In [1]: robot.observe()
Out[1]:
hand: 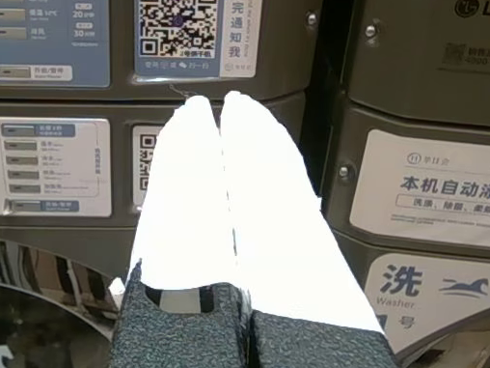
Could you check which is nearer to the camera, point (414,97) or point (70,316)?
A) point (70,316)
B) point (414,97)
B
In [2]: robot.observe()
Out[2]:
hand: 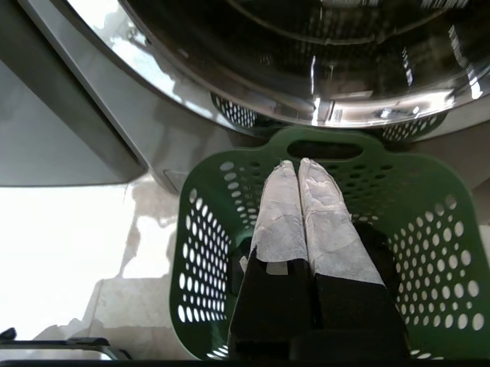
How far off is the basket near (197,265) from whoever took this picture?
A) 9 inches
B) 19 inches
B
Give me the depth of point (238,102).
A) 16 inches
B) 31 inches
A
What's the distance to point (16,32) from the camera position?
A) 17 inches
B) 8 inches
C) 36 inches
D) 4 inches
A
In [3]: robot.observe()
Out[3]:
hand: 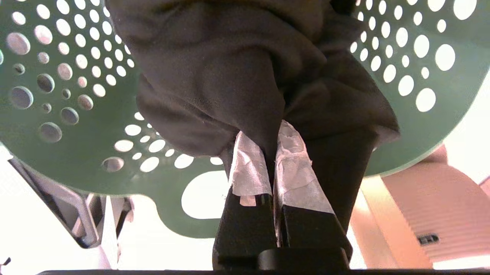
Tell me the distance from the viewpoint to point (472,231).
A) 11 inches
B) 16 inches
B
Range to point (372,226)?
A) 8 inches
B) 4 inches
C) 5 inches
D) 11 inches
D
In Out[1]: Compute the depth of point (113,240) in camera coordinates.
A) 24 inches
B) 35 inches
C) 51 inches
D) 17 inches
A
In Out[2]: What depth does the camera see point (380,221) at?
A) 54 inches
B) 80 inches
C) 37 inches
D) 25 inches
D
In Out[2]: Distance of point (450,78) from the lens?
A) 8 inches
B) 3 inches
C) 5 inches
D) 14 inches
D
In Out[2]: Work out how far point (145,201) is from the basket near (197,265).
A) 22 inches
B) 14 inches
B
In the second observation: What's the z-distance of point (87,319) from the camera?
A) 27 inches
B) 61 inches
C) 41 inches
A
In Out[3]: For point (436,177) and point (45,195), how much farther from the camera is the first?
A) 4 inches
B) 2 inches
A
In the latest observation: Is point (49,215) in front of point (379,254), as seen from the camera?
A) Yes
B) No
B
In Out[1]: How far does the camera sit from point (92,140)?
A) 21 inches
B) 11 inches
A
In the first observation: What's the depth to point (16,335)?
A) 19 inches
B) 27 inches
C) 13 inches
B
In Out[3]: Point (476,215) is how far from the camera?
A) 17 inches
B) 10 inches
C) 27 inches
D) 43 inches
A
